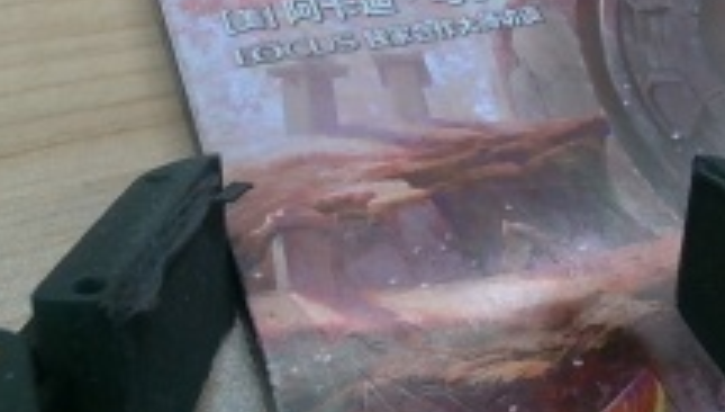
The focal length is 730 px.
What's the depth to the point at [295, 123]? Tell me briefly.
About 11.8 cm.
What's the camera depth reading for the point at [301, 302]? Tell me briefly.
10.4 cm, roughly.
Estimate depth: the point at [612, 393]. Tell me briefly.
I'd estimate 10.6 cm.
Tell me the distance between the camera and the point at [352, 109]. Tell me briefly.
It's 12.1 cm away.
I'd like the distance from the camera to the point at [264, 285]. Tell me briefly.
It's 10.4 cm away.
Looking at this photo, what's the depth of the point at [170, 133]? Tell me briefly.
12.0 cm from the camera.
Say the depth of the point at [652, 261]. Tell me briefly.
Depth: 11.8 cm.
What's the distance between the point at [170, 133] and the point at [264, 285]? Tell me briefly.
About 3.3 cm apart.
